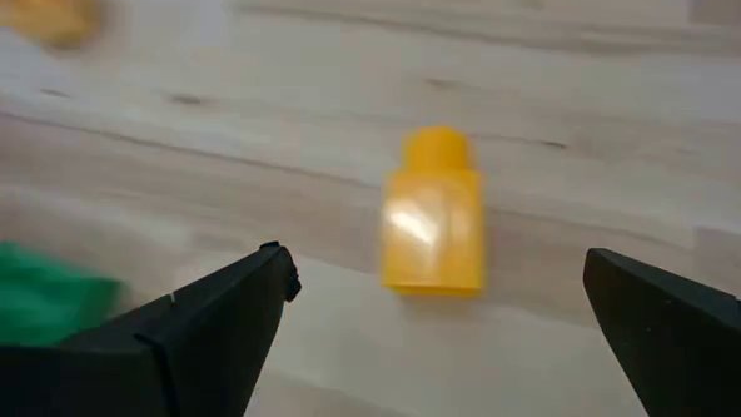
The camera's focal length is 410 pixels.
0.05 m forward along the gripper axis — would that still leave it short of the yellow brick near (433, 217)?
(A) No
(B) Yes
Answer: A
